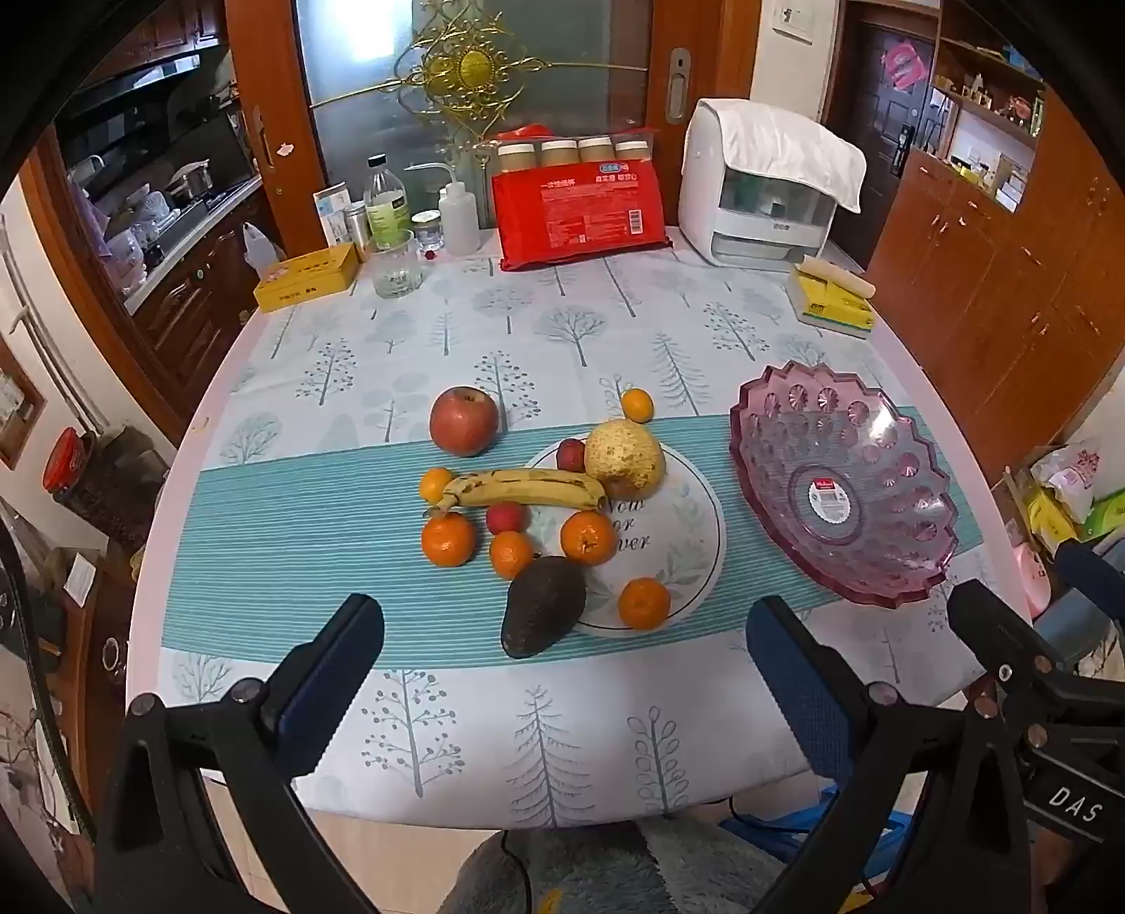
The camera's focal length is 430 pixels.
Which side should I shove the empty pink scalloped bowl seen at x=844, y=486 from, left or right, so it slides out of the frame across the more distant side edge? right
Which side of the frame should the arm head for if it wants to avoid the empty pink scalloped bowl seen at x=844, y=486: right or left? left
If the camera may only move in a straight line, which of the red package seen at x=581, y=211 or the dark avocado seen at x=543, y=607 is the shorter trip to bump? the dark avocado
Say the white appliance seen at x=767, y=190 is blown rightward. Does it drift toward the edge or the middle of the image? the edge
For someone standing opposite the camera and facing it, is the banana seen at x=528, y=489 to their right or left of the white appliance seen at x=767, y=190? right
